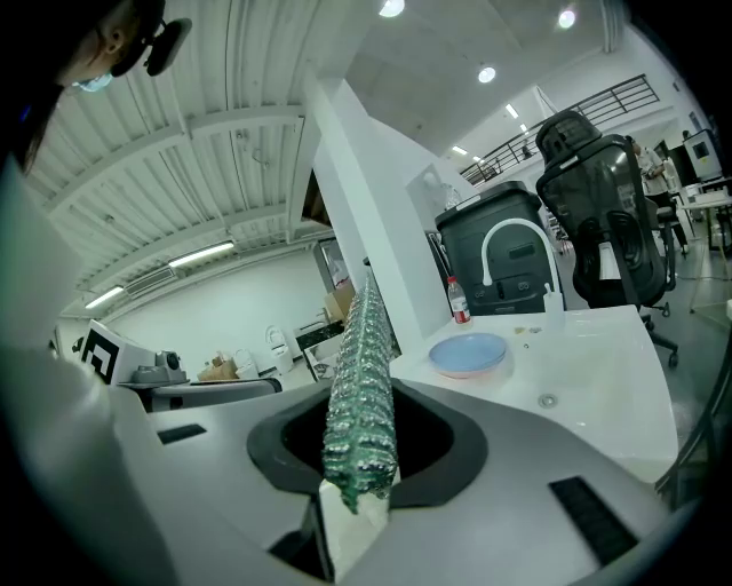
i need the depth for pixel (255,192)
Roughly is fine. 2.1 m
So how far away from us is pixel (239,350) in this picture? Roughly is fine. 3.2 m
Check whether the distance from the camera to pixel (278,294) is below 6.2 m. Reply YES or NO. YES
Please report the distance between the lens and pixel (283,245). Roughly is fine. 3.8 m
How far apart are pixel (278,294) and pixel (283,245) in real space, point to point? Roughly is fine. 1.2 m
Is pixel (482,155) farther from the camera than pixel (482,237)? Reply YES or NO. YES
